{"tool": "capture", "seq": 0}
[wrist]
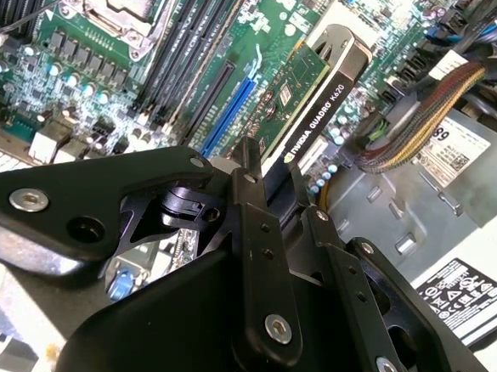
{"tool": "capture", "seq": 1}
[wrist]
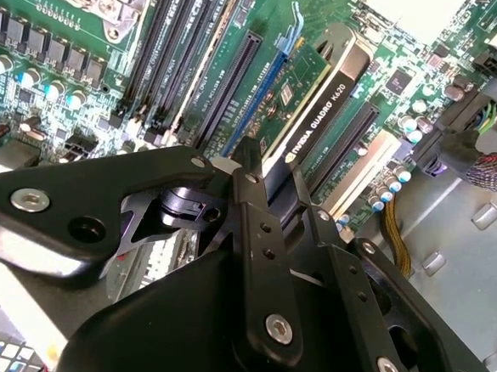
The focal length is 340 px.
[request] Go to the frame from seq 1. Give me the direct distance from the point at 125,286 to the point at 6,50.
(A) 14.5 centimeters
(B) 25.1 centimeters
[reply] A
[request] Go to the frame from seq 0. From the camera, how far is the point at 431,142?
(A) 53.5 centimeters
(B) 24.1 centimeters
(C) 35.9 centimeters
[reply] B
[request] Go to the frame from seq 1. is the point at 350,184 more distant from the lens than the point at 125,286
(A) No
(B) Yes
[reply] B
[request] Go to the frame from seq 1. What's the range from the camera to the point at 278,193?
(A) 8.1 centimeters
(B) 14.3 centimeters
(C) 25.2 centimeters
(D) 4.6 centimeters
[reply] B
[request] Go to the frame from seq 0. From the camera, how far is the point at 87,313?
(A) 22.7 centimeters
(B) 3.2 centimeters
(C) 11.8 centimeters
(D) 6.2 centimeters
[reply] D
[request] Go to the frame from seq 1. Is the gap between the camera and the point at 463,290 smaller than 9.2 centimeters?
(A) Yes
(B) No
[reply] B
